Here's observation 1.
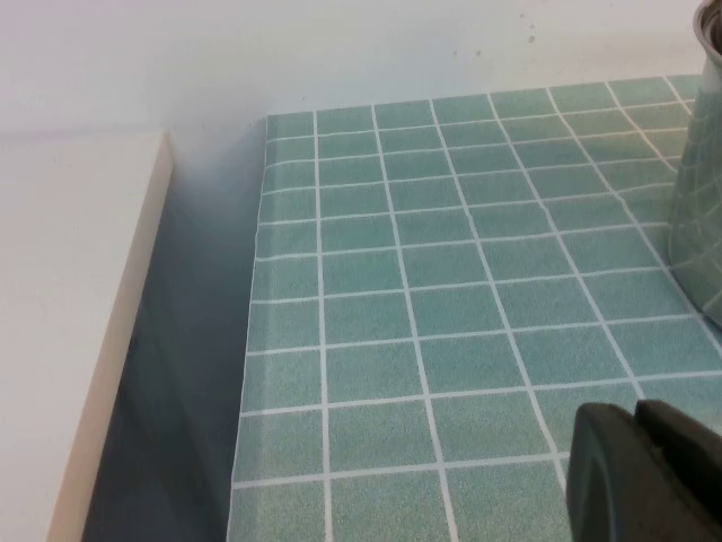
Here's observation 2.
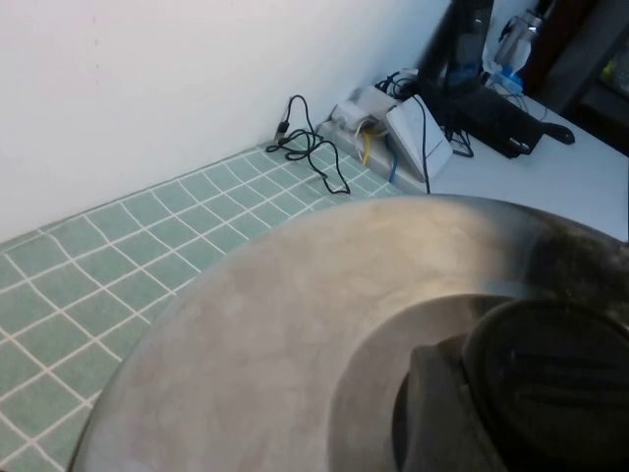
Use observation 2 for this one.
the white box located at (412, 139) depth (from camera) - 94.2 cm
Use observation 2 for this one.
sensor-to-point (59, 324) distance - 44.9 cm
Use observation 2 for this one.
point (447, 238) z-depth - 22.8 cm
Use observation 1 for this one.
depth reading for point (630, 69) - 57.7 cm
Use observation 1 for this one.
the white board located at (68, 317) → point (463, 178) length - 27.8 cm
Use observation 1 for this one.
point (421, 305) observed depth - 38.6 cm
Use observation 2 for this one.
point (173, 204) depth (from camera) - 63.3 cm
